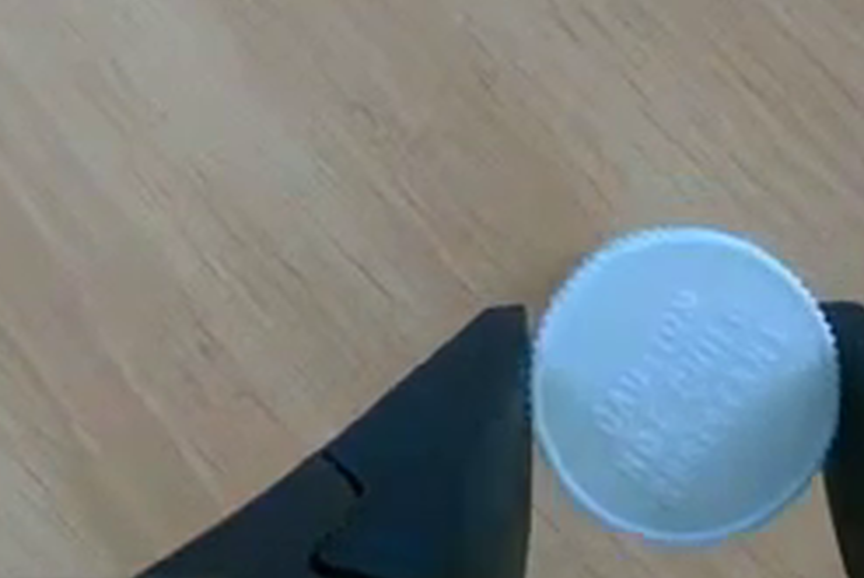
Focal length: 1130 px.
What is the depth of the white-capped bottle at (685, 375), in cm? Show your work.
Physical size ≈ 2.6 cm
Endpoints: (685, 229), (685, 544)
Size in the image = 544 - 229 = 315 px
Depth = focal length * physical size / size in the image = 1130 * 2.6 / 315 = 9.3 cm
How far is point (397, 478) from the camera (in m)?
0.070
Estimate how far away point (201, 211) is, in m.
0.156
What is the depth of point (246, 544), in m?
0.062
